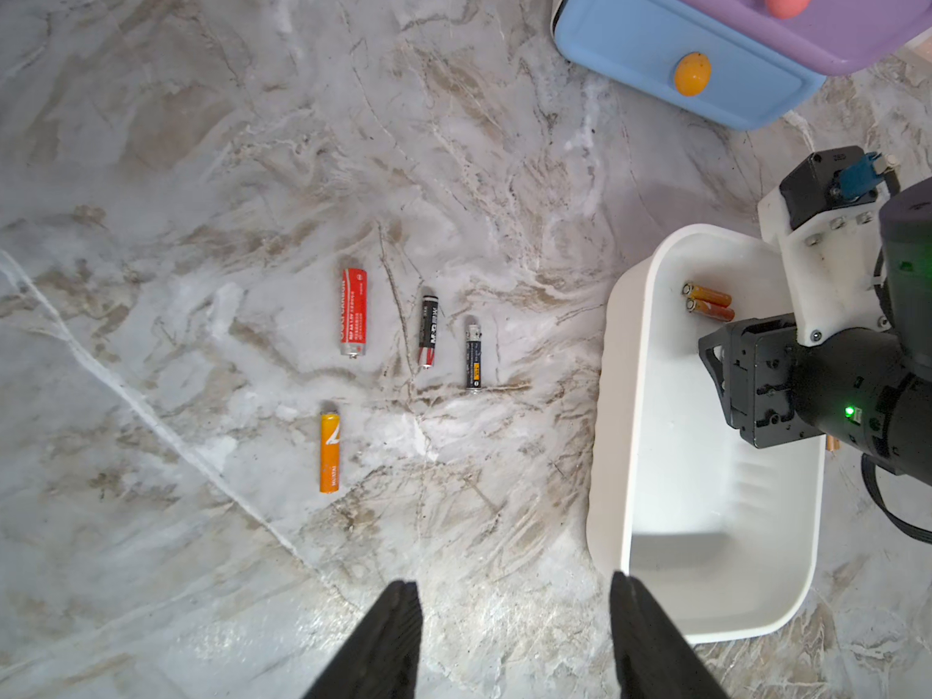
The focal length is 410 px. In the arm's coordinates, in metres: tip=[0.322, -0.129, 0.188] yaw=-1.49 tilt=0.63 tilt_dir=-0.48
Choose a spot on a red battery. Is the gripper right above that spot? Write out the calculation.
Red battery: pixel (351, 276)
Going straight down, the gripper lands at: (415, 466)
Error right in the picture ≈ -0.041 m
Error up in the picture ≈ 0.107 m
Picture right, in the arm's axes = (cos(yaw), sin(yaw)) = (cos(-1.49), sin(-1.49)) = (0.081, -0.997)
Picture up, in the arm's axes = (-sin(yaw), cos(yaw)) = (0.997, 0.081)
Move = error right × picture right + error up × picture up = -0.041 × (0.081, -0.997) + 0.107 × (0.997, 0.081) = (0.103, 0.050) m
Target = tip + move = (0.322, -0.129) + (0.103, 0.050) = (0.425, -0.079) m
Distance to move = √(0.103² + 0.050²) = 0.114 m
Lined up (within 0.02 m)? 0.114 ≥ 0.02, so no
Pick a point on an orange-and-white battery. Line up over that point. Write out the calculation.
Orange-and-white battery: pixel (331, 421)
Going straight down, the gripper lands at: (415, 466)
Error right in the picture ≈ -0.049 m
Error up in the picture ≈ 0.028 m
Picture right, in the arm's axes = (cos(yaw), sin(yaw)) = (cos(-1.49), sin(-1.49)) = (0.081, -0.997)
Picture up, in the arm's axes = (-sin(yaw), cos(yaw)) = (0.997, 0.081)
Move = error right × picture right + error up × picture up = -0.049 × (0.081, -0.997) + 0.028 × (0.997, 0.081) = (0.024, 0.051) m
Target = tip + move = (0.322, -0.129) + (0.024, 0.051) = (0.346, -0.078) m
Distance to move = √(0.024² + 0.051²) = 0.056 m
Lined up to begin with (within 0.02 m)? 0.056 ≥ 0.02, so no
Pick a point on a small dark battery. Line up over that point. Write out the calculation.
Small dark battery: pixel (428, 332)
Going straight down, the gripper lands at: (415, 466)
Error right in the picture ≈ 0.005 m
Error up in the picture ≈ 0.079 m
Picture right, in the arm's axes = (cos(yaw), sin(yaw)) = (cos(-1.49), sin(-1.49)) = (0.081, -0.997)
Picture up, in the arm's axes = (-sin(yaw), cos(yaw)) = (0.997, 0.081)
Move = error right × picture right + error up × picture up = 0.005 × (0.081, -0.997) + 0.079 × (0.997, 0.081) = (0.079, 0.001) m
Target = tip + move = (0.322, -0.129) + (0.079, 0.001) = (0.401, -0.128) m
Distance to move = √(0.079² + 0.001²) = 0.079 m
Lined up to begin with (within 0.02 m)? 0.079 ≥ 0.02, so no
